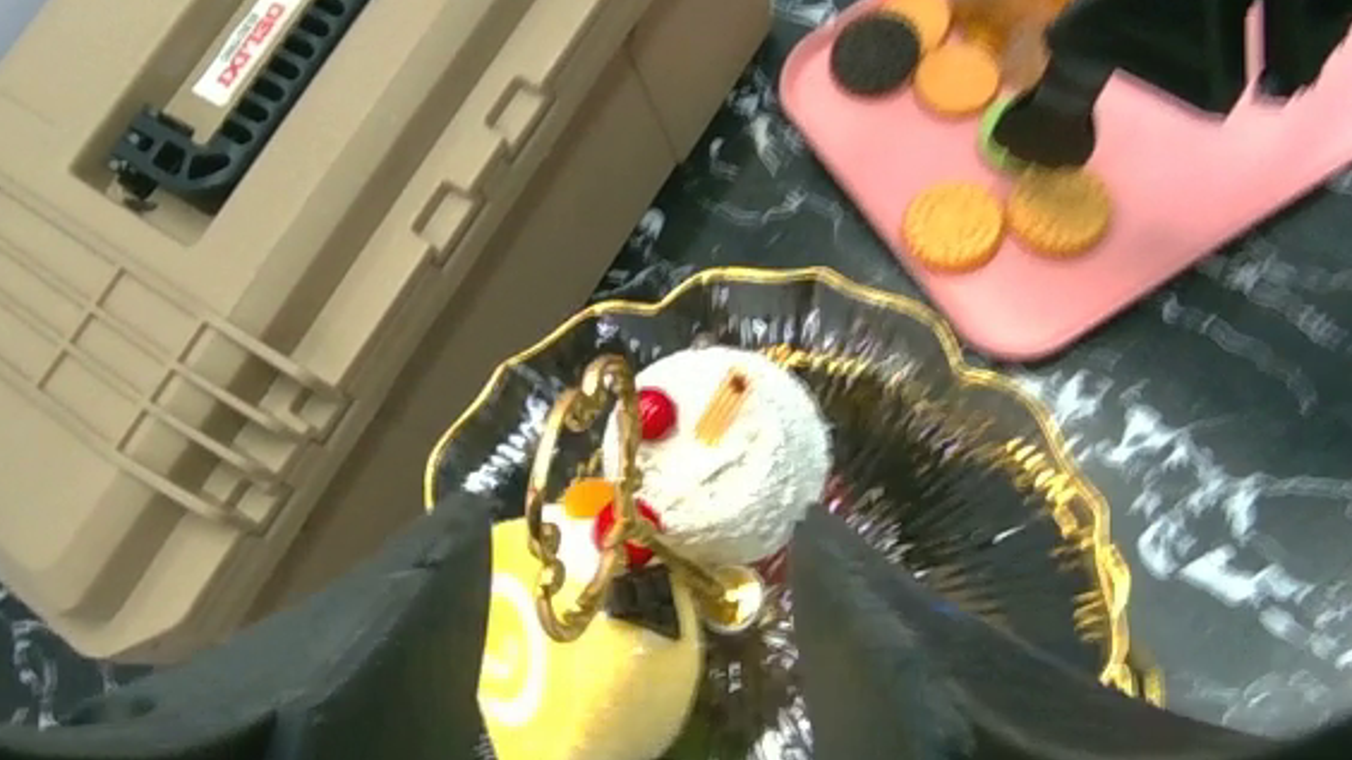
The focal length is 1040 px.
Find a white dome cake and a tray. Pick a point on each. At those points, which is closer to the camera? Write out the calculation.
White dome cake: at (732, 451), depth ≈ 22.3 cm
Tray: at (1204, 176), depth ≈ 49.1 cm
Compare the depths: 22.3 < 49.1
Answer: white dome cake
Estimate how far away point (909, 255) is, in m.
0.514
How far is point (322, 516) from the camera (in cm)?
42.4
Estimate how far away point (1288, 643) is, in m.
0.423
